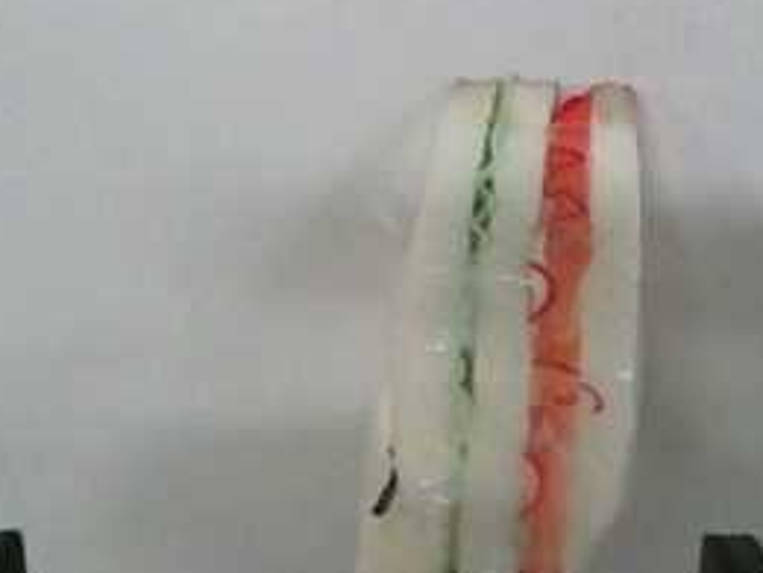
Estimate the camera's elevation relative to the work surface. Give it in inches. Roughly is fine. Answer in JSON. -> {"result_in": 11}
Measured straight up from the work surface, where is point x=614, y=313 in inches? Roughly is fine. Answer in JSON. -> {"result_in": 2}
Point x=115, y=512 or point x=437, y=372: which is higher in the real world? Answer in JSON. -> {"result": "point x=437, y=372"}
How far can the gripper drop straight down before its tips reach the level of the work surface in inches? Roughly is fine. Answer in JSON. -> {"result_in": 5}
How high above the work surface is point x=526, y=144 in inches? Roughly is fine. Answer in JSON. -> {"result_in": 1}
